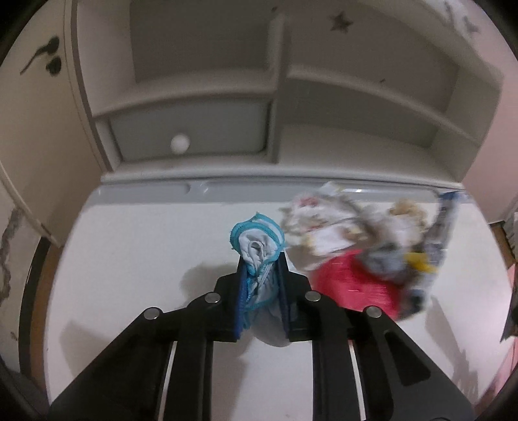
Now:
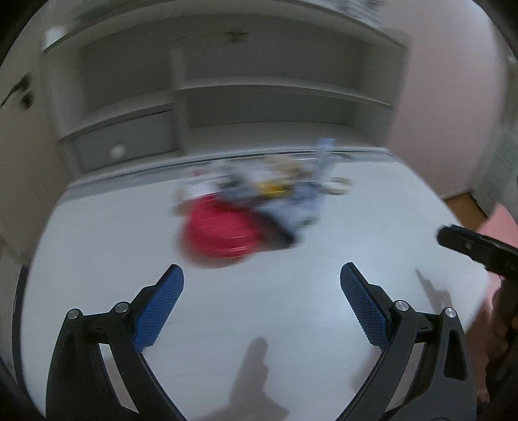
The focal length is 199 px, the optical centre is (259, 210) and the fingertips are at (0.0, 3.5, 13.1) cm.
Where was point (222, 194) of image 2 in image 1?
[372, 260]
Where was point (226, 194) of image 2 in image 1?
[379, 262]
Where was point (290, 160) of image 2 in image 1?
[417, 208]
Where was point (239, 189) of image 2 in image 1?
[393, 258]
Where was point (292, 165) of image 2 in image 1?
[419, 216]
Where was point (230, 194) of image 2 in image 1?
[384, 264]
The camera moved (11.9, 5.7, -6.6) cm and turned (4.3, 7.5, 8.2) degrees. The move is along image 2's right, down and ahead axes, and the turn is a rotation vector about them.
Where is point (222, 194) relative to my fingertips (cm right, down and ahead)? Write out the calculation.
In image 1: (372, 260)
Lens distortion: too large to triangulate
Depth ≈ 20.6 cm
Right of the camera = (x - centre x) · depth / focal length = (222 - 259) · 20.6 / 199 = -3.8 cm
Down from the camera = (y - centre y) · depth / focal length = (194 - 210) · 20.6 / 199 = -1.7 cm
Offset = (right, down, depth) - fingertips = (-3.8, -1.7, 20.6) - (0.0, 3.5, 13.1) = (-3.8, -5.2, 7.5) cm
Would the fingertips close on that exact spot? no
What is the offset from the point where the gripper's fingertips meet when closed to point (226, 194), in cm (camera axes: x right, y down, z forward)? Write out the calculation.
In image 1: (379, 262)
Lens distortion: too large to triangulate
Depth ≈ 20.4 cm
Right of the camera = (x - centre x) · depth / focal length = (226 - 259) · 20.4 / 199 = -3.4 cm
Down from the camera = (y - centre y) · depth / focal length = (194 - 210) · 20.4 / 199 = -1.6 cm
Offset = (right, down, depth) - fingertips = (-3.4, -1.6, 20.4) - (0.0, 3.5, 13.1) = (-3.4, -5.1, 7.3) cm
Would the fingertips close on that exact spot? no
